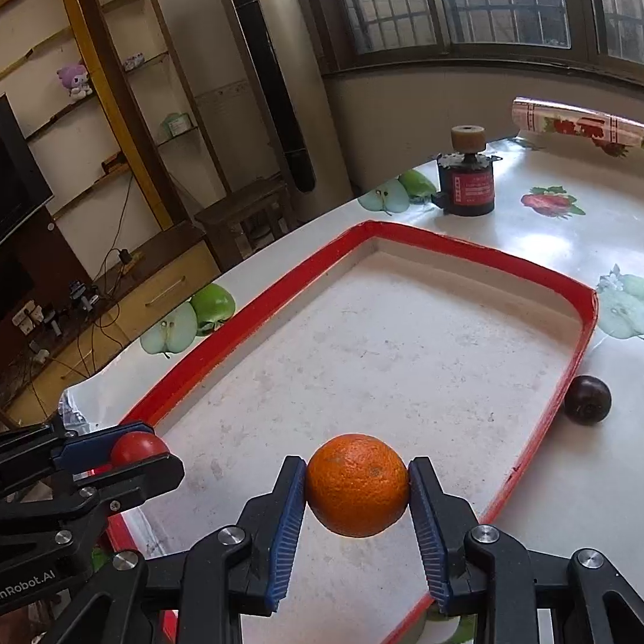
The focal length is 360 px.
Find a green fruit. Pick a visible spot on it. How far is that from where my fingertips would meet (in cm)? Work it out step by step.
Where the fingertips would meet: at (357, 473), depth ≈ 12.9 cm
Green fruit: at (212, 301), depth ≈ 30.1 cm
Forward = object depth − fingertip depth = 30.1 − 12.9 = 17.2 cm
Right of the fingertips ≈ -12.7 cm
Down from the fingertips ≈ -10.0 cm
Straight-line distance = √(forward² + right² + down²) = √(17.2² + (-12.7)² + (-10.0)²) = 23.6 cm
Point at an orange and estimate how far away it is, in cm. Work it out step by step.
Pixel: (356, 479)
Opposite edges: (353, 537), (362, 434)
Span in pixels = √((362 − 353)² + (537 − 434)²) = 103 px
True span ≈ 3.5 cm
Distance = focal length × true span ÷ span in pixels = 360 × 3.5 ÷ 103 = 12.2 cm
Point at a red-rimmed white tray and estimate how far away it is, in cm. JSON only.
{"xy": [438, 346], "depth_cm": 22.8}
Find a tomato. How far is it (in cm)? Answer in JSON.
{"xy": [137, 445], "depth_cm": 15.1}
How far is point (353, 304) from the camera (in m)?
0.272
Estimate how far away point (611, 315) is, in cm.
21.5
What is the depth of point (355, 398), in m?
0.217
